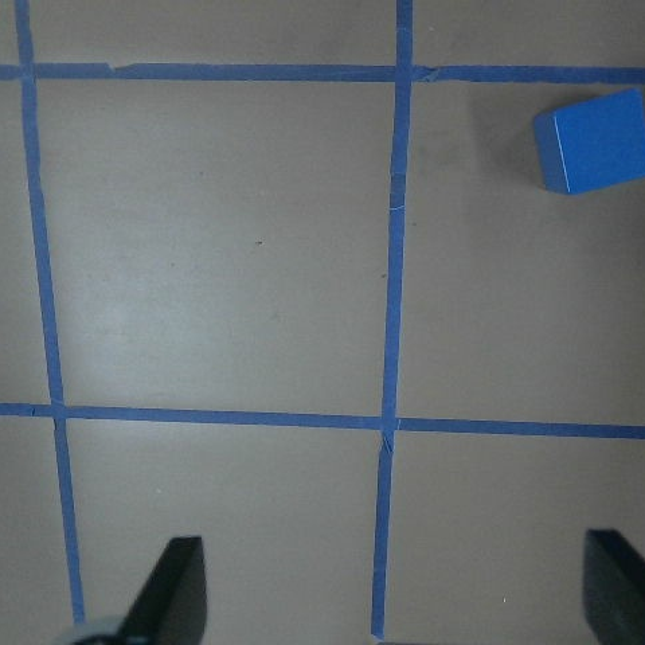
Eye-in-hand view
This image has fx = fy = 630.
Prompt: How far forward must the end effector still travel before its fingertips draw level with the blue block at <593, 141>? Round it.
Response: roughly 0.21m

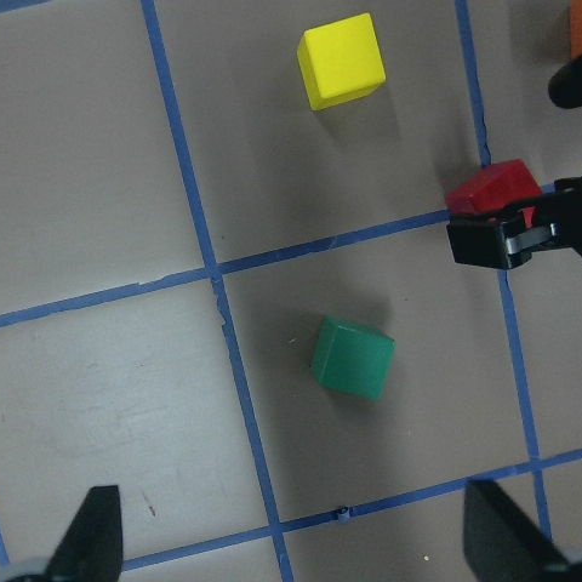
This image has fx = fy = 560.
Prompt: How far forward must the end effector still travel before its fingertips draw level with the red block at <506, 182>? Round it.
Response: roughly 0.28m

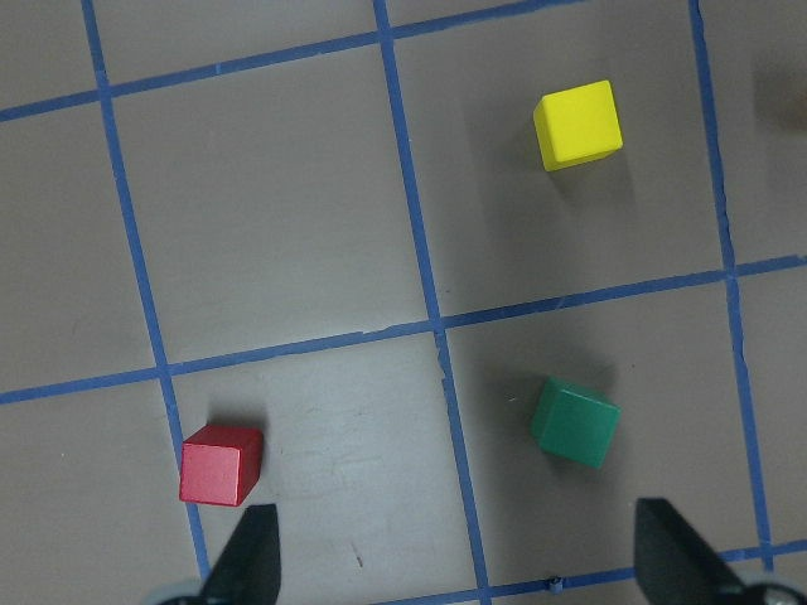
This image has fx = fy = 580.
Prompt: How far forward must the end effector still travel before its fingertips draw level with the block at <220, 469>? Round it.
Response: roughly 0.29m

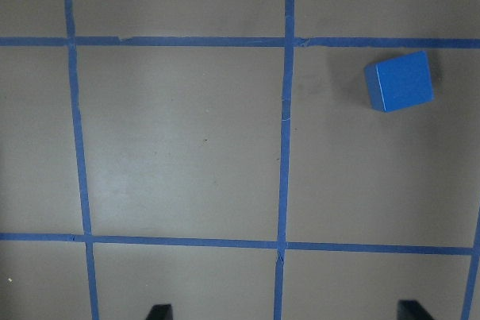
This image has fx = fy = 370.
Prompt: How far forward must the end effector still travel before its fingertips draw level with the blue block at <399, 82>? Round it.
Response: roughly 0.22m

